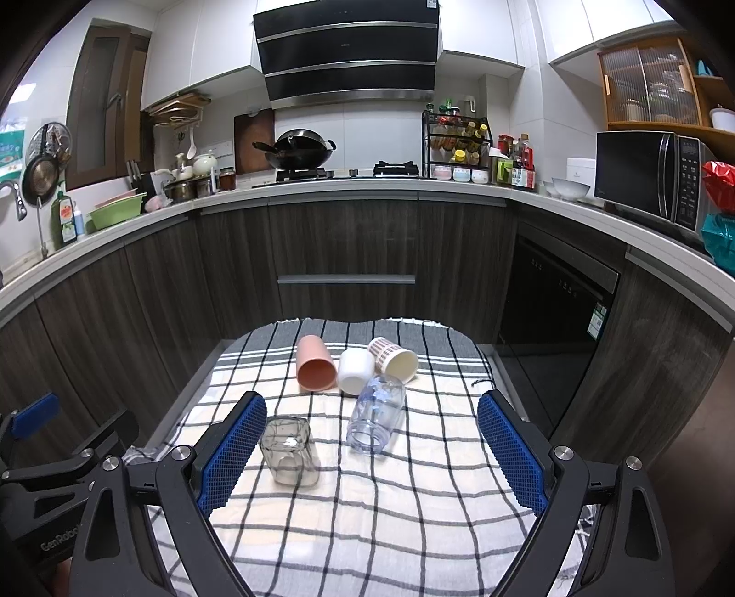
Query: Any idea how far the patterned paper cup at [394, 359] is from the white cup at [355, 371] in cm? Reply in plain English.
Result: Approximately 7.4 cm.
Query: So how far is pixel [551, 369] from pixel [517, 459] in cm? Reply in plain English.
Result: About 86.8 cm.
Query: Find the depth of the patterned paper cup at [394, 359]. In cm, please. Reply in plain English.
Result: Close to 50.3 cm.
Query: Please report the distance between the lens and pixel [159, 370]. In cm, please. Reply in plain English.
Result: Roughly 87.1 cm from the viewpoint.
